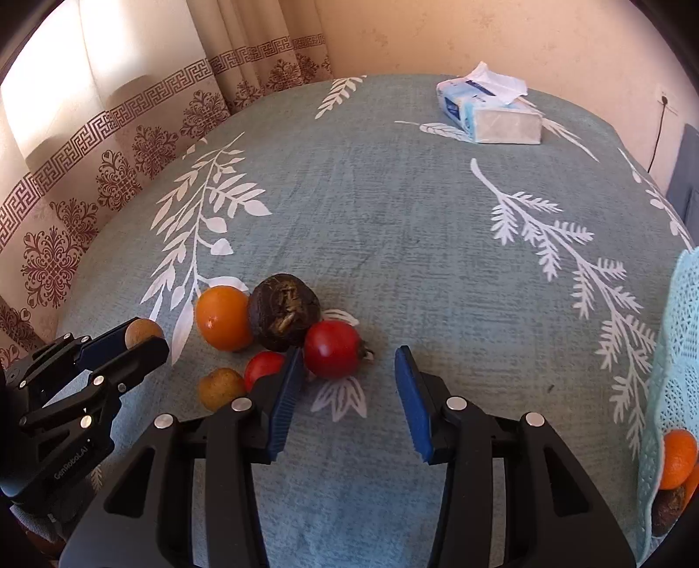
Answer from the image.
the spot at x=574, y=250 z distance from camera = 13.9 centimetres
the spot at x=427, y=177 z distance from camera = 20.9 centimetres
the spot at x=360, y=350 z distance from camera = 12.1 centimetres
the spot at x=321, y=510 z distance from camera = 8.9 centimetres
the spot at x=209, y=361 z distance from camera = 14.8 centimetres
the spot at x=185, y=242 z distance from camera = 22.9 centimetres
